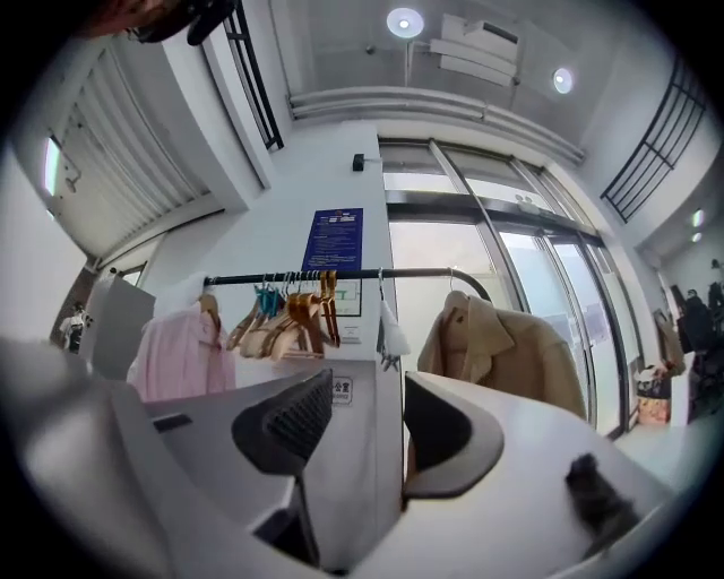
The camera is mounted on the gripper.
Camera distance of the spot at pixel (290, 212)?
approximately 1.053m
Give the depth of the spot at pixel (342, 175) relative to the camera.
approximately 1.195m
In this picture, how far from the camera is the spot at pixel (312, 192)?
approximately 1.123m
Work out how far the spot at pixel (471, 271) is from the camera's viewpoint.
approximately 1.173m
